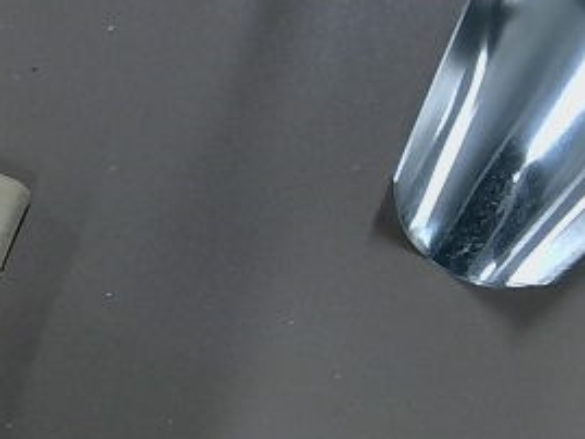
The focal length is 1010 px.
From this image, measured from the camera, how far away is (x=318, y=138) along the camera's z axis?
1.275 feet

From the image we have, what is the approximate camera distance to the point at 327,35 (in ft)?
1.297

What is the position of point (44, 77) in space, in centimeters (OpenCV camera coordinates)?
(-9.6, -5.5, 38.8)

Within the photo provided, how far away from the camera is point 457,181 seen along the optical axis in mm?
367

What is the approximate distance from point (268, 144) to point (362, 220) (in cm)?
4.6

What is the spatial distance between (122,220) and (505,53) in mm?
151

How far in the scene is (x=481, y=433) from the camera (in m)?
0.372

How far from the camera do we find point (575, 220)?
0.362 metres

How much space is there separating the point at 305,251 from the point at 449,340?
63 mm

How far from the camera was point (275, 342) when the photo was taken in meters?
0.375

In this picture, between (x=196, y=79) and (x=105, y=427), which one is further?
(x=196, y=79)

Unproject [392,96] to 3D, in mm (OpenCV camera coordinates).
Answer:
(38, -47, 392)

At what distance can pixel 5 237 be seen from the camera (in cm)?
36.4

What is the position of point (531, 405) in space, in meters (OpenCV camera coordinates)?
(0.088, 0.069, 0.375)

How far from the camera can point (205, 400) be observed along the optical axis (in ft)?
1.215

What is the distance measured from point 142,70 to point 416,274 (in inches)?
5.15

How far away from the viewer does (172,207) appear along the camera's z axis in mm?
382

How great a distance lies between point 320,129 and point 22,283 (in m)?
0.128

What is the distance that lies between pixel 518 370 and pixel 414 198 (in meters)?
0.075
